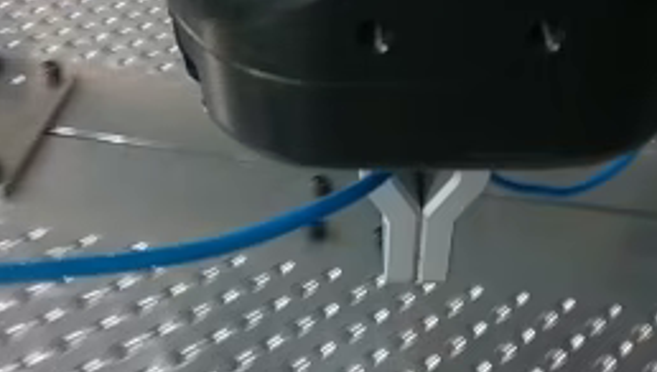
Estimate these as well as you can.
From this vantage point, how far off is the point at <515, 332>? Roughly 30.3 centimeters.
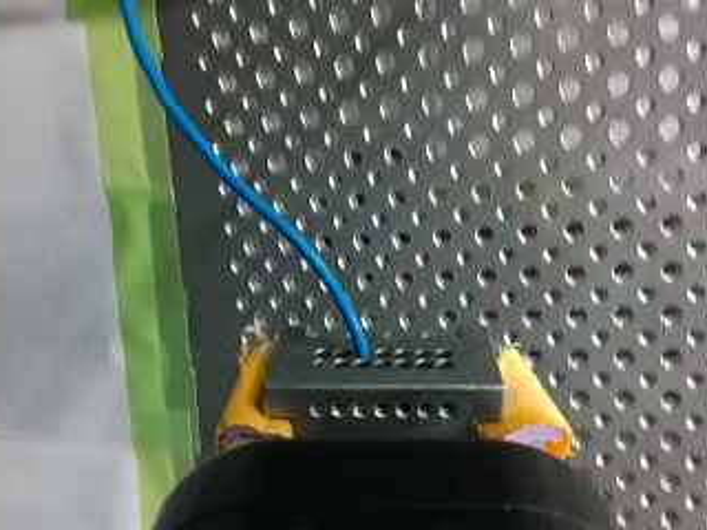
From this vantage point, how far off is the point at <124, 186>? Roughly 36.0 centimeters.
